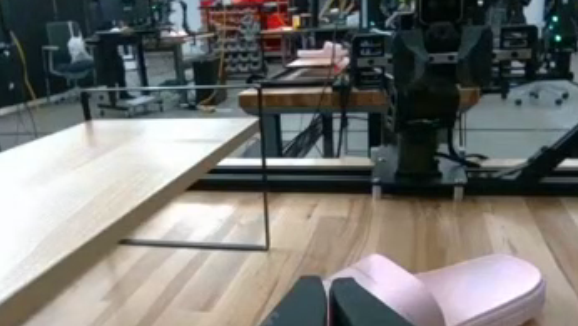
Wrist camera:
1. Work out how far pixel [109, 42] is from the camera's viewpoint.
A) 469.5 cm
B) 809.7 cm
A
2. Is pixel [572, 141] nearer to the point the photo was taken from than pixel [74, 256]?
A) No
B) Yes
A
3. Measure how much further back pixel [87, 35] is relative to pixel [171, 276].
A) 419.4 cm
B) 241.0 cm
A
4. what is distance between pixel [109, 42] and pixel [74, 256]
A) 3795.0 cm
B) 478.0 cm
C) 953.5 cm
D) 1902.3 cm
B
